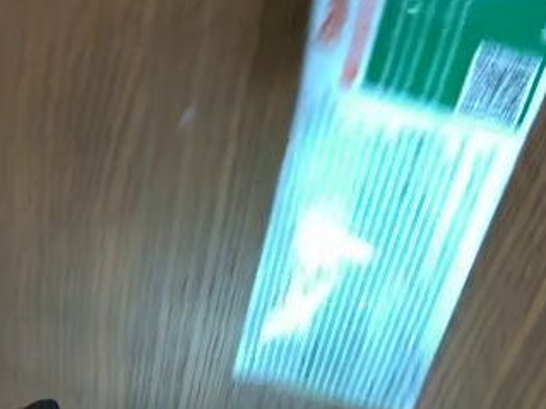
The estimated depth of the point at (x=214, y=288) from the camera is 18 centimetres.
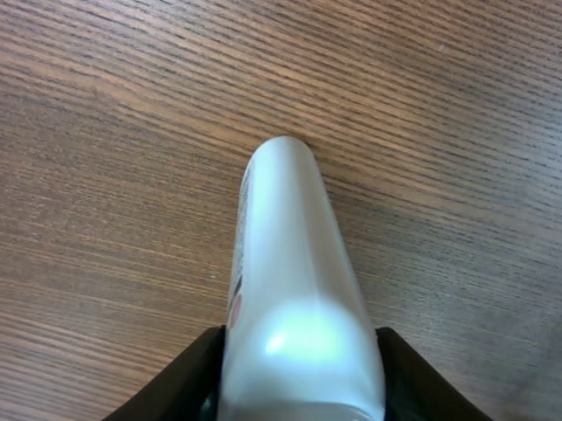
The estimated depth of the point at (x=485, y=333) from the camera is 18 centimetres.
